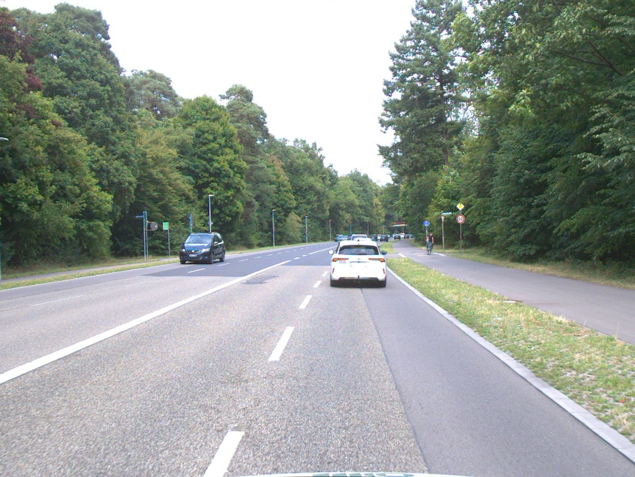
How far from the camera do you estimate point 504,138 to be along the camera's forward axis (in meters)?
34.3

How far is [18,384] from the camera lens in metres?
6.65

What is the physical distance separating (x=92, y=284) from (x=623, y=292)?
52.3 ft

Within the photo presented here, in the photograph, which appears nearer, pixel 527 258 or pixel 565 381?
pixel 565 381

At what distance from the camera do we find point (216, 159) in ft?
221

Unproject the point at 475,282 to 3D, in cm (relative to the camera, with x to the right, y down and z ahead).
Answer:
(512, 137, 2065)

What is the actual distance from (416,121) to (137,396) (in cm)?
6196

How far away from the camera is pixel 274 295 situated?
17146 millimetres

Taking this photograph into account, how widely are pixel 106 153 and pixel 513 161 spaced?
2647cm

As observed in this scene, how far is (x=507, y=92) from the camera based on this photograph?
22.0 metres

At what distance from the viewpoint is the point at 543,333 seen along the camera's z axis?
987cm

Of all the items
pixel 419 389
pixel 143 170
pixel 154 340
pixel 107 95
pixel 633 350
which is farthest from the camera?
pixel 143 170

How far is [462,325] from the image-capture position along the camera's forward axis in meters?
11.4

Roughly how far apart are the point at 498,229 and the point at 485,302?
22.1m

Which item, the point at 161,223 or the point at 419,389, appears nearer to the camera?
the point at 419,389

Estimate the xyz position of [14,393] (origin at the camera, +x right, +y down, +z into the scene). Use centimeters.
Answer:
(-294, 143, 628)

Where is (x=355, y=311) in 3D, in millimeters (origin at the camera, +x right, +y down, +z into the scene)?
(776, 1439, 13180)

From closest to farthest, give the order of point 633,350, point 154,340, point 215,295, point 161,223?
point 633,350 → point 154,340 → point 215,295 → point 161,223

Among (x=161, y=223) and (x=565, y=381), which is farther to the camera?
(x=161, y=223)

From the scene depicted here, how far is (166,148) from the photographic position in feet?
184

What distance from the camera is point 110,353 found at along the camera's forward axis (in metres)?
8.42

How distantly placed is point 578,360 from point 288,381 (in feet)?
11.9

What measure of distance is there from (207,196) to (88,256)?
2812 cm
